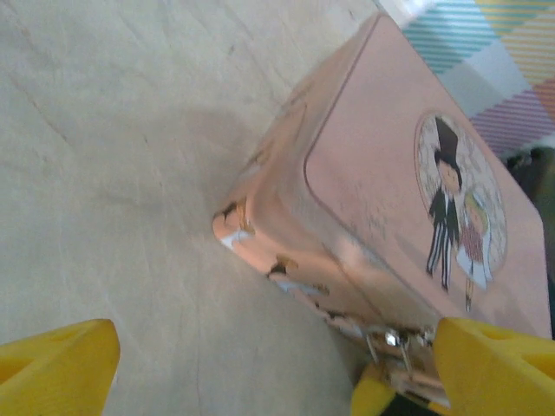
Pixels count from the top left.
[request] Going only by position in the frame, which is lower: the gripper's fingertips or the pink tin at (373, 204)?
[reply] the gripper's fingertips
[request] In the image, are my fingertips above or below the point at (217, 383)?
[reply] above
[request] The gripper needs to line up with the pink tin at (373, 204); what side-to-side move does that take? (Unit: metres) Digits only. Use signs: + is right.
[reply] +0.047
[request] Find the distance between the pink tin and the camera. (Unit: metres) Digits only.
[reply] 0.161
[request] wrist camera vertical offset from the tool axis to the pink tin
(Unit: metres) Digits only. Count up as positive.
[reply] +0.004
